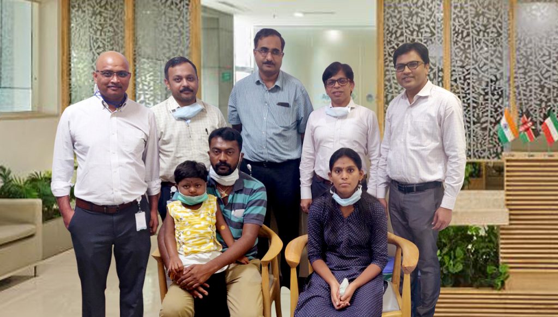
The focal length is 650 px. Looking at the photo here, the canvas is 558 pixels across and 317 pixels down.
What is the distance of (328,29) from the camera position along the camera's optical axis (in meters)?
12.1

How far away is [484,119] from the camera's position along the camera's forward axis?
19.7ft

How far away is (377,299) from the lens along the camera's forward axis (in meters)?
2.96

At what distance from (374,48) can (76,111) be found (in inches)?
371

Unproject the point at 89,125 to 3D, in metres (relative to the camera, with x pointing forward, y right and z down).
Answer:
(3.16, -0.92, -0.16)

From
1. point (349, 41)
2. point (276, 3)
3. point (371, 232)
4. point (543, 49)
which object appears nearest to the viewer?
point (371, 232)

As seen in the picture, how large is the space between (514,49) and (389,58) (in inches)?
44.2

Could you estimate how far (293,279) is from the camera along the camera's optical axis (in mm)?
3102

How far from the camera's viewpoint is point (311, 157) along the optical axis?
3895 millimetres

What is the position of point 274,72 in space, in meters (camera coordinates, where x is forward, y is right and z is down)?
(3.99, -0.03, -0.52)

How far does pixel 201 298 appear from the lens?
3.08 meters

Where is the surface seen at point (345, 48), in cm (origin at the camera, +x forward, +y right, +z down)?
(1204, 123, -202)

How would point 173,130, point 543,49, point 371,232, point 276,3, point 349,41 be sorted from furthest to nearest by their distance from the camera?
point 349,41 → point 276,3 → point 543,49 → point 173,130 → point 371,232

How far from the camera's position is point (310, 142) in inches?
153

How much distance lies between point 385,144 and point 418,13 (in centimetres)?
281

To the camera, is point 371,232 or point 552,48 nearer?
point 371,232

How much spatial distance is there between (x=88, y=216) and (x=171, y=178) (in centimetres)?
66

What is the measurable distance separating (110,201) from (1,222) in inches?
128

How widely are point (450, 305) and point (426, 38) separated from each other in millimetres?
2558

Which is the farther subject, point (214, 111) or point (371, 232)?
point (214, 111)

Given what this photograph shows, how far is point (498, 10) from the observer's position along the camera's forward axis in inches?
235

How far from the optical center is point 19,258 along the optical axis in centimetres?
561

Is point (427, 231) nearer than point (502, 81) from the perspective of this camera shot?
Yes
